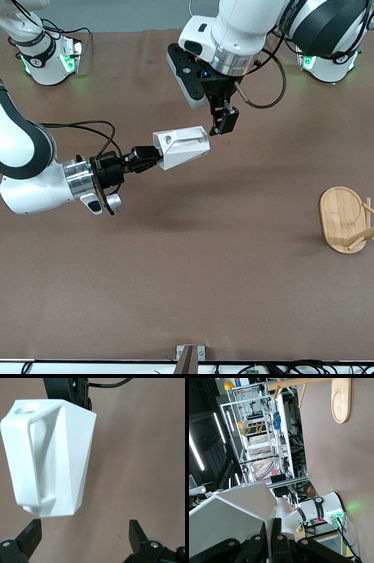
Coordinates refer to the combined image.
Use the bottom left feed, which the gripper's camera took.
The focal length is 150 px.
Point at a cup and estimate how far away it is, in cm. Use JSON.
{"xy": [53, 455], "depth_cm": 18.3}
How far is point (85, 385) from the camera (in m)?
0.251
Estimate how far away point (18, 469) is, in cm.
15.7
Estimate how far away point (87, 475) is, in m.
0.553
